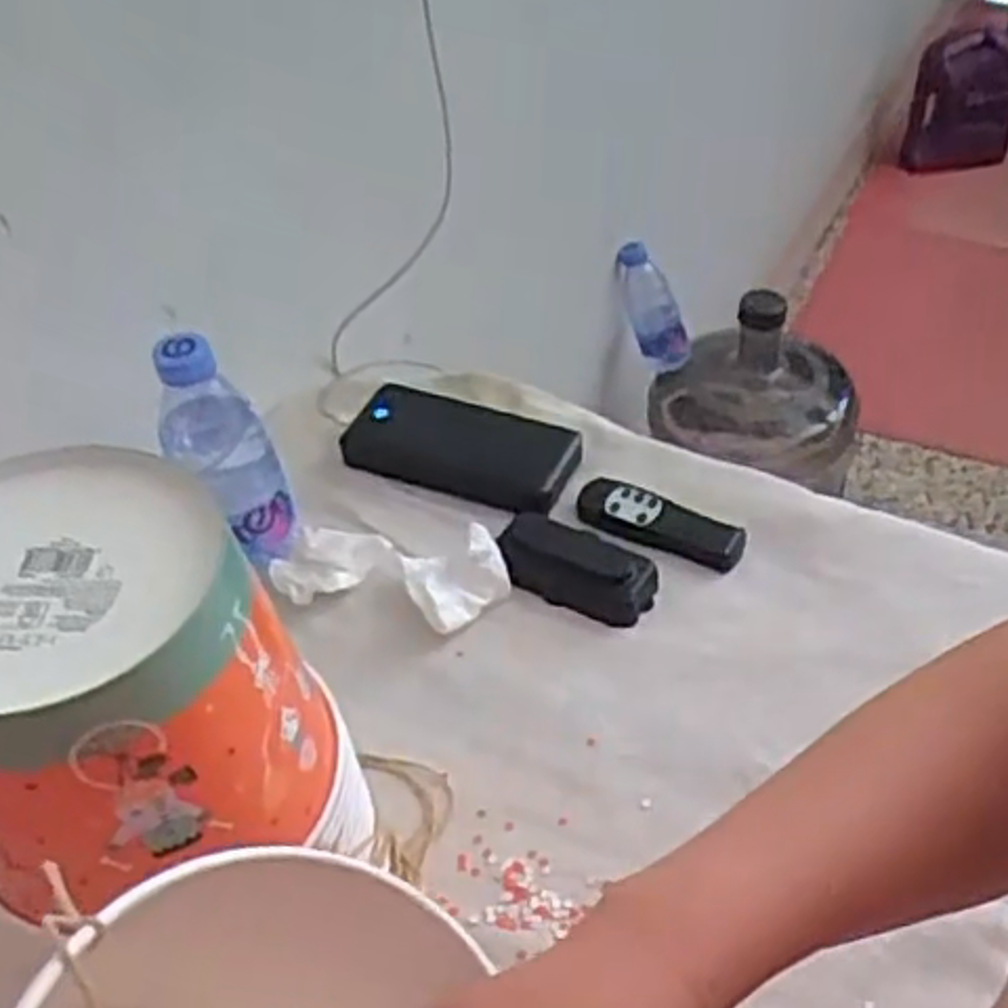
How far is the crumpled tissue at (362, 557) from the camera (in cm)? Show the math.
Endpoints: (270, 583), (508, 578)
True size ≈ 14.6 cm
Size in the image = √((508 − 270)² + (583 − 578)²) = 238 px
Focal length ≈ 1180 px
Distance from the camera = focal length × true size / size in the image = 1180 × 14.6 / 238 = 72.4 cm
